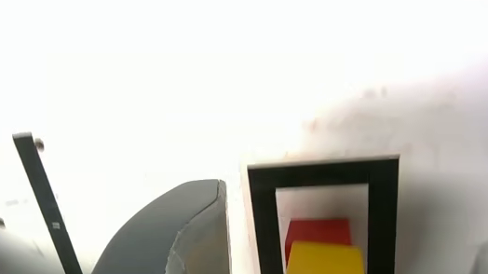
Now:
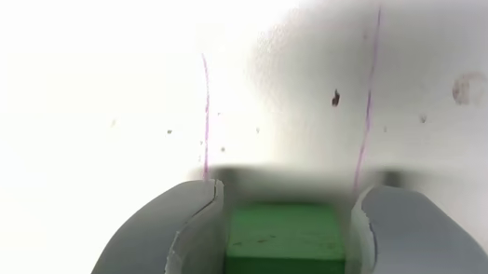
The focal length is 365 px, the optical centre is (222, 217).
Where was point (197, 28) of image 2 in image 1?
out of view
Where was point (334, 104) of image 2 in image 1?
out of view
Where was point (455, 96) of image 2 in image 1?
out of view
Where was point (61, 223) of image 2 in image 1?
out of view
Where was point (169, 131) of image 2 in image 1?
out of view
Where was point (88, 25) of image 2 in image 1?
out of view
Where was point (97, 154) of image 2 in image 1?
out of view
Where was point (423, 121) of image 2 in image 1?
out of view
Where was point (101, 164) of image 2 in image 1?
out of view
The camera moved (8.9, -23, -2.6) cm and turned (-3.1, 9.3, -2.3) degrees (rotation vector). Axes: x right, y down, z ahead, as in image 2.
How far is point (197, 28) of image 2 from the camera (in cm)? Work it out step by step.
Match in image 1: out of view, so can't triangulate
Estimated depth ~ 12.9 cm
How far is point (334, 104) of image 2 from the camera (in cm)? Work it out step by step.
Match in image 1: out of view, so can't triangulate
Estimated depth ~ 13.5 cm
